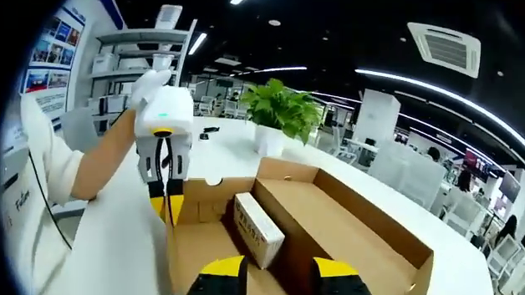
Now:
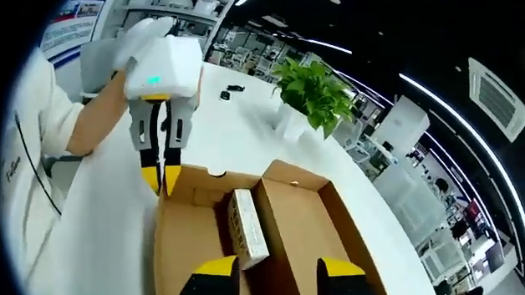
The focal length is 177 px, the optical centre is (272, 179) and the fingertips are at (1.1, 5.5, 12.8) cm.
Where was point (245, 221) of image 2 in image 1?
[253, 214]
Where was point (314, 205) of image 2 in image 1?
[315, 192]
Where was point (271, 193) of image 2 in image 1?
[269, 186]
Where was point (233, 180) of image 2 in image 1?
[231, 185]
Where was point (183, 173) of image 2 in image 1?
[186, 195]
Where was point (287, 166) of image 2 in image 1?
[276, 162]
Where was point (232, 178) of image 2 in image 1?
[230, 184]
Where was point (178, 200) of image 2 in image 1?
[186, 221]
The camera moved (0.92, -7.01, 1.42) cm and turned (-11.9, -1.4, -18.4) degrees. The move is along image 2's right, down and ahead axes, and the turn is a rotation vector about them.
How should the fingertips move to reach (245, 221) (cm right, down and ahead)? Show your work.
Same point in image 1: (253, 214)
Lens distortion: small
Corrected for the turn = (253, 214) rotated by (11.9, 1.4, 18.4) degrees = (253, 170)
Parallax in y = 170 - 221 = -51 px
Pixels from centre = 170 - 179 = -9 px
Depth = (focal length * move down - pixels from centre * move ahead) / parallax = (177 * (-7.01) - (-9) * 1.42) / (-51) = (-1240.77 - (-12.78)) / (-51) = -1227.99 / (-51) = 24.1 cm
Right of the camera ≈ -3.7 cm
Down from the camera ≈ 5.9 cm
Offset = (right, down, depth) - fingertips = (-3.7, 5.9, 24.1) - (1.1, 5.5, 12.8) = (-4.8, 0.4, 11.3) cm
Between the fingers? no
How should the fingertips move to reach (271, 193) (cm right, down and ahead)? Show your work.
Same point in image 1: (269, 186)
Lens distortion: small
Corrected for the turn = (269, 186) rotated by (11.9, 1.4, 18.4) degrees = (277, 149)
Parallax in y = 149 - 193 = -44 px
Pixels from centre = 149 - 179 = -30 px
Depth = (focal length * move down - pixels from centre * move ahead) / parallax = (177 * (-7.01) - (-30) * 1.42) / (-44) = (-1240.77 - (-42.6)) / (-44) = -1198.17 / (-44) = 27.2 cm
Right of the camera = (x - centre x) * depth / focal length = (271 - 272) * 27.2 / 177 = -0.2 cm
Down from the camera = (y - centre y) * depth / focal length = (193 - 179) * 27.2 / 177 = 2.2 cm
Offset = (right, down, depth) - fingertips = (-0.2, 2.2, 27.2) - (1.1, 5.5, 12.8) = (-1.3, -3.3, 14.4) cm
Between the fingers? no
